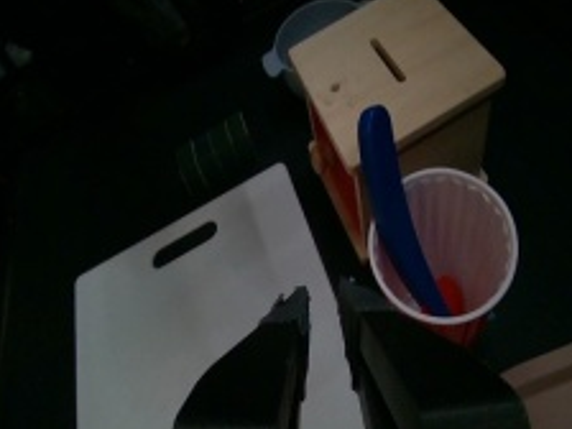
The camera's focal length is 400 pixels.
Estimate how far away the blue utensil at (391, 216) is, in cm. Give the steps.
Actual size ≈ 2.4 cm
Edge pixels: (376, 221), (411, 211)
Size in the image = √((411 - 376)² + (221 - 211)²) = 36 px
Distance from the camera = focal length · actual size / size in the image = 400 · 2.4 / 36 = 26.7 cm
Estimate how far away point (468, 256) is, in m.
0.309
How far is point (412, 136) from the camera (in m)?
0.321
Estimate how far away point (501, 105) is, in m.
0.470
